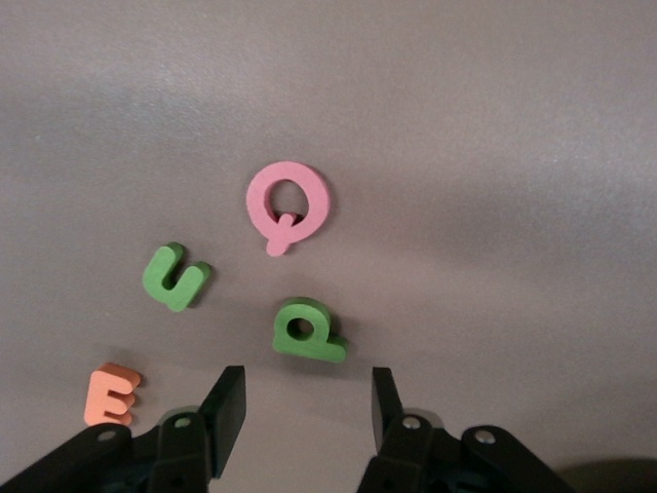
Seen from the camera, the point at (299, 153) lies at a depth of 6.3 in.
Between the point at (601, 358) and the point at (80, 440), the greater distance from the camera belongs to the point at (601, 358).
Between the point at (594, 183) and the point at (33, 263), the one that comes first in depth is the point at (594, 183).
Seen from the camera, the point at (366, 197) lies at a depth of 6.4 in.
